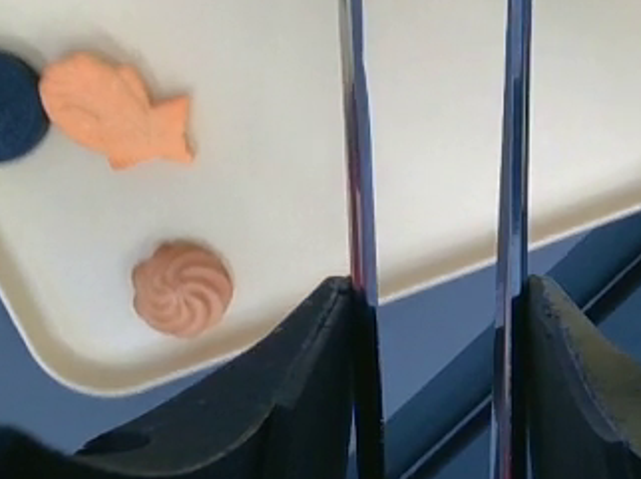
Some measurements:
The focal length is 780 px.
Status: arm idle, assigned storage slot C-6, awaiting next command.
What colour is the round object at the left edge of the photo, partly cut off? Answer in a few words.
Dark blue
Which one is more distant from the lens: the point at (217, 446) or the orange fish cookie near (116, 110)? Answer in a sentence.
I'd go with the orange fish cookie near (116, 110).
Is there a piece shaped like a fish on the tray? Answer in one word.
Yes
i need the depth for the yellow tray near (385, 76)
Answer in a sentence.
I'd say 0.322 metres.
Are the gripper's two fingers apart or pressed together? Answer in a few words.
Apart, with a gap between
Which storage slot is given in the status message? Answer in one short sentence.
The assigned storage slot is C-6.
